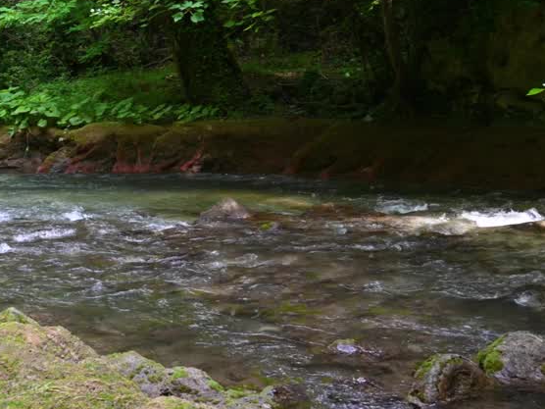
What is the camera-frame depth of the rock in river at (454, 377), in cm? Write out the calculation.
Edges: (408, 398), (486, 373)
Physical size across the view ≈ 36.1 cm
Size in pixels = √((486 - 408)² + (398 - 373)²) = 82 px
Focal length ≈ 730 px
Depth = focal length · physical size / size in pixels = 730 · 36.1 / 82 = 321.4 cm
